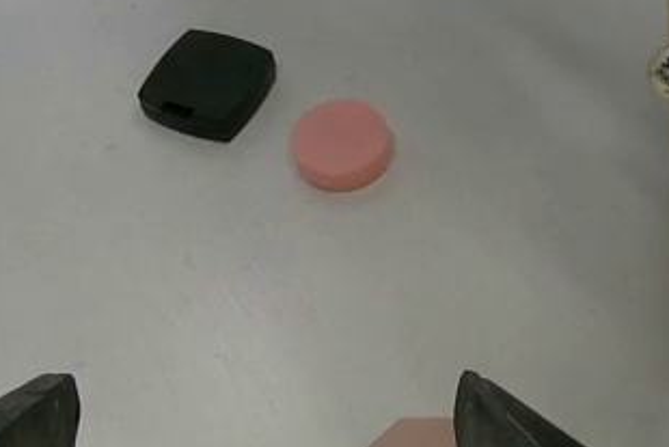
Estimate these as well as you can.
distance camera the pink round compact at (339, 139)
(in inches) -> ~18.5 inches
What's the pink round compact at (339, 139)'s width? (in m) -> ~0.055 meters
